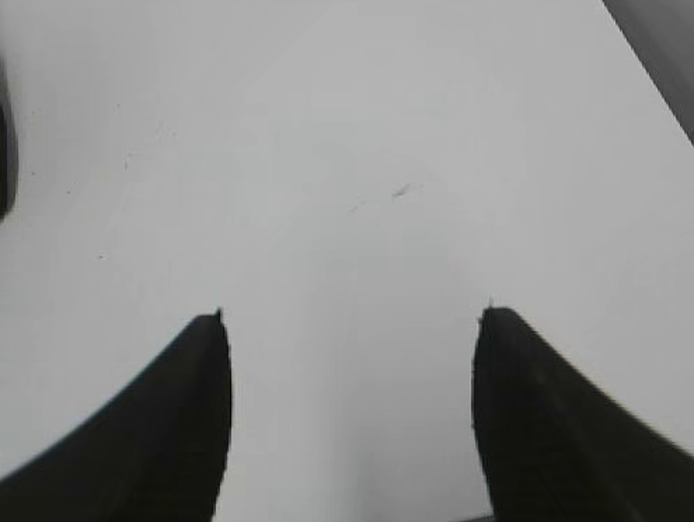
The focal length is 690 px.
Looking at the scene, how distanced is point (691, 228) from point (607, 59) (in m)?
0.113

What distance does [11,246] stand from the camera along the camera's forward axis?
36.0 cm

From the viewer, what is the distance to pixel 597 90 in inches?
14.67

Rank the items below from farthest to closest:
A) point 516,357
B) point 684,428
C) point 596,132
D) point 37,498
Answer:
1. point 596,132
2. point 684,428
3. point 516,357
4. point 37,498

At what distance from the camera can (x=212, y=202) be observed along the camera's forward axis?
0.360 metres

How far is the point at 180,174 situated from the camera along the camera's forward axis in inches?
14.58

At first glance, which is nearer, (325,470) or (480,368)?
(480,368)

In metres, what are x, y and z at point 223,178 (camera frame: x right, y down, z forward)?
(-0.066, -0.044, 0.367)

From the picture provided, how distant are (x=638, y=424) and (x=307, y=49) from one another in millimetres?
357

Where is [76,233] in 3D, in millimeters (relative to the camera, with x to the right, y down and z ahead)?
(-139, -14, 359)

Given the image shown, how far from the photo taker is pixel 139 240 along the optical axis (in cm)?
35.3

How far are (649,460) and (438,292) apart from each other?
249mm

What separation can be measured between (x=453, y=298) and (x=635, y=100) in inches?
6.12

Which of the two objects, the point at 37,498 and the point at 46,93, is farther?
the point at 46,93

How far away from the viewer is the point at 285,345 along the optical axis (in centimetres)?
31.9

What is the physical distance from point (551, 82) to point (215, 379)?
324 mm

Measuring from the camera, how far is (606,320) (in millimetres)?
310

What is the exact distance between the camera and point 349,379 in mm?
308

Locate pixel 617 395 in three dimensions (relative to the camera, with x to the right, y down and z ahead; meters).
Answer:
(0.114, 0.056, 0.294)

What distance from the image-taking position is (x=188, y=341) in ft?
0.347

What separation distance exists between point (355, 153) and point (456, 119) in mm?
59

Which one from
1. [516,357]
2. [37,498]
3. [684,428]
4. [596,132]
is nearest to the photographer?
[37,498]
